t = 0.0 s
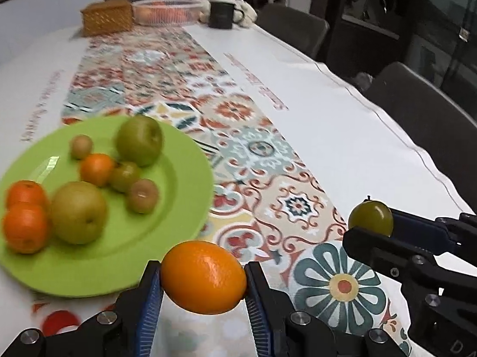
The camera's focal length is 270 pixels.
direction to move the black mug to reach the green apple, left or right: left
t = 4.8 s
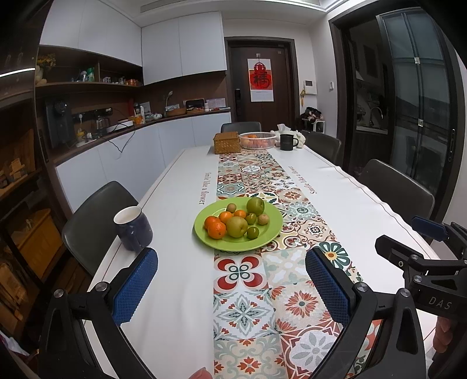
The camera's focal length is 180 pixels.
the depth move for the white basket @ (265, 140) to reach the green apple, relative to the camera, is closer
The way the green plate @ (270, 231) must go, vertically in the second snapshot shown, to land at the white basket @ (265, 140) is up.
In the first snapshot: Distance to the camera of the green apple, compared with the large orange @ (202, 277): farther.
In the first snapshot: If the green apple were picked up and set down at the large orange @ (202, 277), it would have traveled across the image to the right.
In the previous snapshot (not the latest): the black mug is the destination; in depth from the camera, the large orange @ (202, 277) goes farther
